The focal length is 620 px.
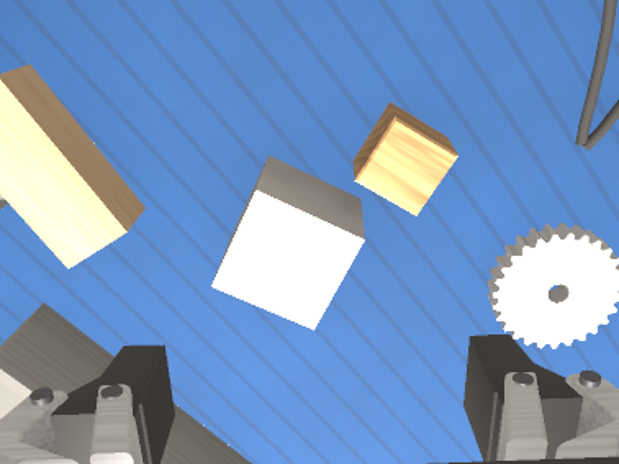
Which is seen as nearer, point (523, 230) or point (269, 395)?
point (523, 230)

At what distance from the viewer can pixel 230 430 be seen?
309mm

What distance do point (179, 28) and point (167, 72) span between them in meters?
0.017

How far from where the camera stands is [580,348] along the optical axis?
28.2 cm

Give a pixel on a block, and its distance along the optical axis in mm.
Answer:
(43,164), 231 mm

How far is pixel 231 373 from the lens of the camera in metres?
0.295

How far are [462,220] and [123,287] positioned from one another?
0.151 m

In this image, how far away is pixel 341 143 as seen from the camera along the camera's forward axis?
24.9 centimetres

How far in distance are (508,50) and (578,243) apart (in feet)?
0.270

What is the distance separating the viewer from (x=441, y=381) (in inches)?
11.50

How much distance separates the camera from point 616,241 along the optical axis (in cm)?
26.0

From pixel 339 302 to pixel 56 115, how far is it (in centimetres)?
13.7

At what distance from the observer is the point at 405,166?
22.3cm

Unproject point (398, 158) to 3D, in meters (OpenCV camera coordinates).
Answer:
(0.032, -0.026, 0.222)

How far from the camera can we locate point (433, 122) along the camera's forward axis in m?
0.244

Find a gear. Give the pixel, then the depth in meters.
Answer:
(564, 304), 0.260 meters

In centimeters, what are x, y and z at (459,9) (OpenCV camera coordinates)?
(5.4, -8.0, 22.7)

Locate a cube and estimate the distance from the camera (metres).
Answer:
(292, 243), 0.221 metres
